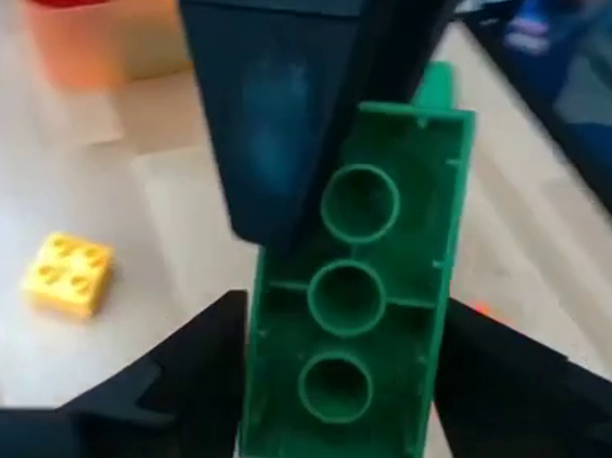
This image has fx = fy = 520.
<question>From the camera's view, can you rule out the green block located at <350, 299> being to the right of the small yellow block located at <68, 275>?</question>
<answer>No</answer>
<question>Would the left-right distance between the green block located at <350, 299> and the small yellow block located at <68, 275> start shrinking if the green block located at <350, 299> rolled toward the left of the picture?</question>
<answer>Yes</answer>
<question>Suppose a depth sensor's output is colored so far things are bright and near things are dark. Which of the small yellow block located at <68, 275> or the green block located at <350, 299> shows up brighter?</question>
<answer>The small yellow block</answer>
